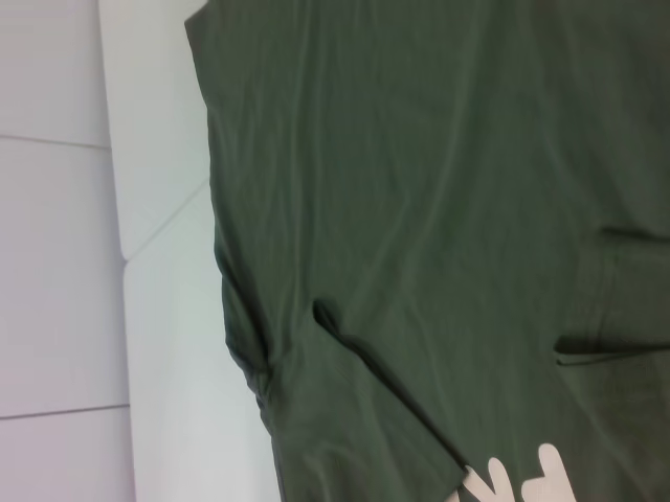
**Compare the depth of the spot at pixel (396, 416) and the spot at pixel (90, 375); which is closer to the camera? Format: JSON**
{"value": "spot at pixel (396, 416)"}

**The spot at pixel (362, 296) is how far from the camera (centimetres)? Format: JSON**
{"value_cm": 43.2}

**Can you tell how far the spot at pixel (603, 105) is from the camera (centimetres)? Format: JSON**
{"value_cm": 28.5}

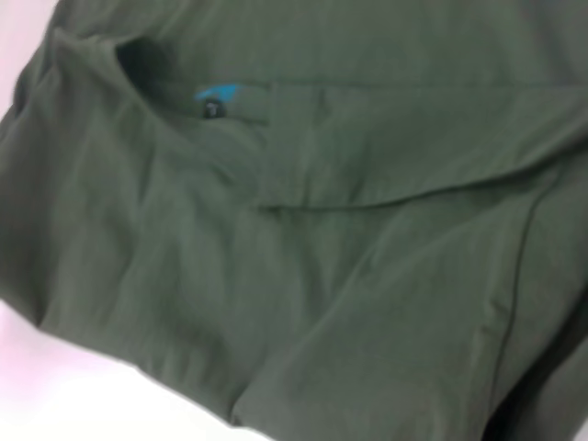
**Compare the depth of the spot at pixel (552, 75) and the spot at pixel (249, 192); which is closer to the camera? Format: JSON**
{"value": "spot at pixel (552, 75)"}

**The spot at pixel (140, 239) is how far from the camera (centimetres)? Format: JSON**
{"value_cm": 35.8}

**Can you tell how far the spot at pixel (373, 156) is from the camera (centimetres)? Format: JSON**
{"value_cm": 28.6}

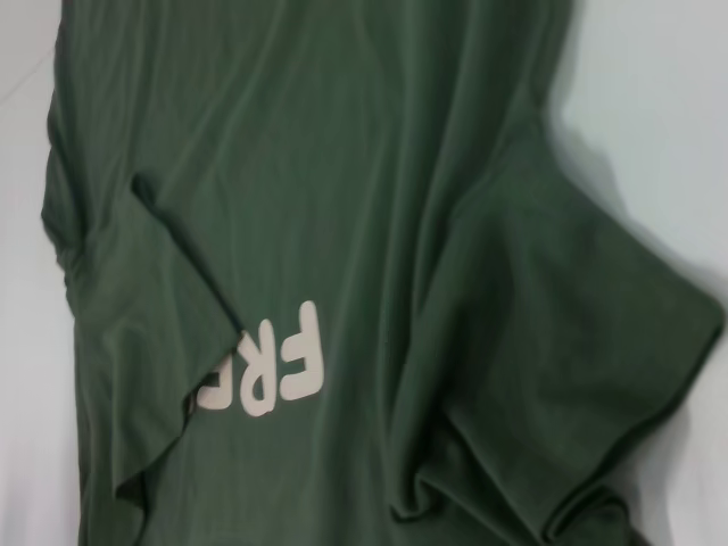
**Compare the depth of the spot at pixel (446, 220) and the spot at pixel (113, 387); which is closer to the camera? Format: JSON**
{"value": "spot at pixel (446, 220)"}

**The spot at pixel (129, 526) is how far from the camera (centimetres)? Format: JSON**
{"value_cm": 44.9}

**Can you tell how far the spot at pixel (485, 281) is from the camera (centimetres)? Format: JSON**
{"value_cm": 26.5}

